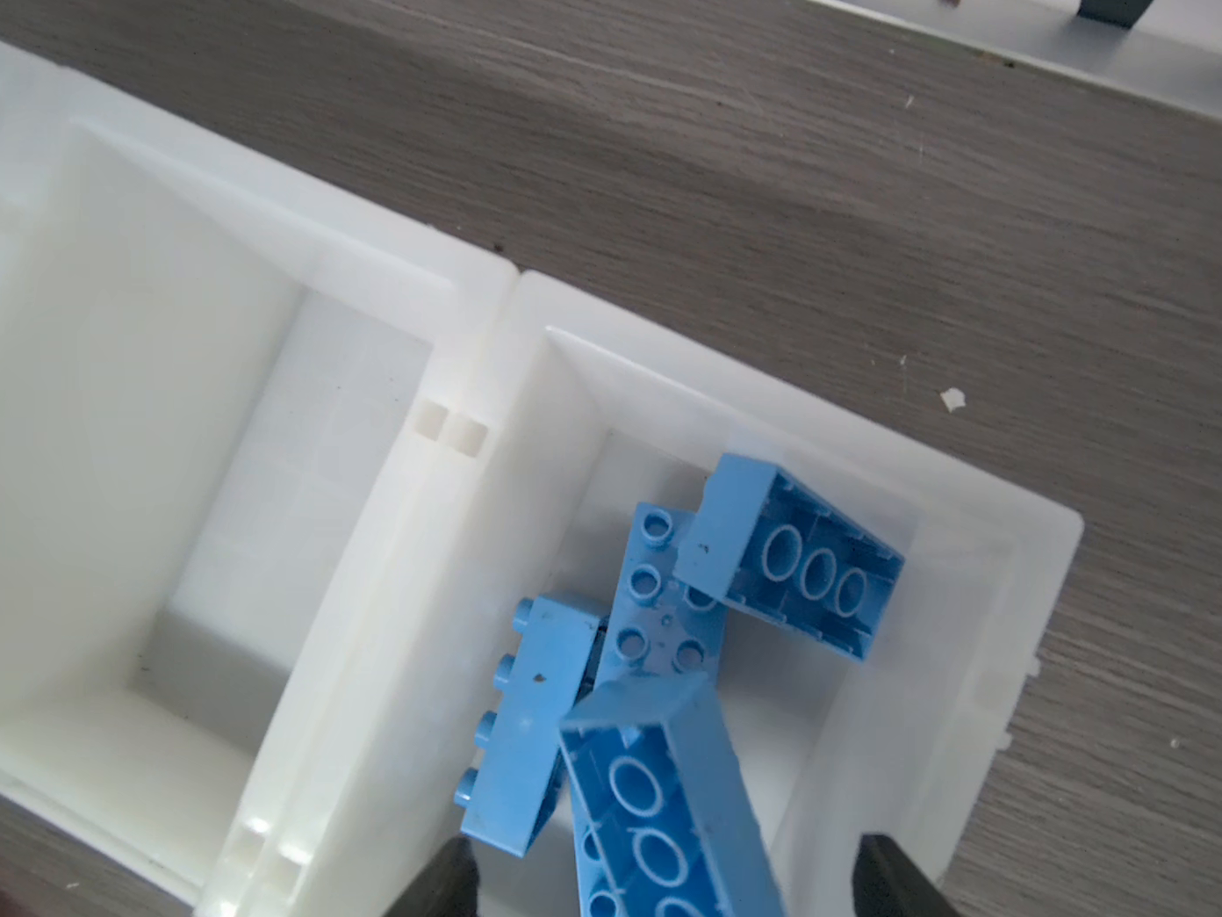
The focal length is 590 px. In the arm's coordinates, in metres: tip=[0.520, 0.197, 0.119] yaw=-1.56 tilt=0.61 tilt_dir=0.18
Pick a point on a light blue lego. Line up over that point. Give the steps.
Light blue lego: pixel (675, 869)
Where the gripper would land: (682, 802)
Gap right in the picture ≈ -0.002 m
Gap up in the picture ≈ -0.015 m
Picture right, in the arm's axes = (cos(yaw), sin(yaw)) = (cos(-1.56), sin(-1.56)) = (0.011, -1.000)
Picture up, in the arm's axes = (-sin(yaw), cos(yaw)) = (1.000, 0.011)
Move = gap right × picture right + gap up × picture up = -0.002 × (0.011, -1.000) + (-0.015) × (1.000, 0.011) = (-0.015, 0.002) m
Goal = tip + move = (0.520, 0.197) + (-0.015, 0.002) = (0.505, 0.199) m
Distance to move = √((-0.015)² + 0.002²) = 0.015 m
Lined up to begin with (within 0.02 m)? 0.015 < 0.02, so yes
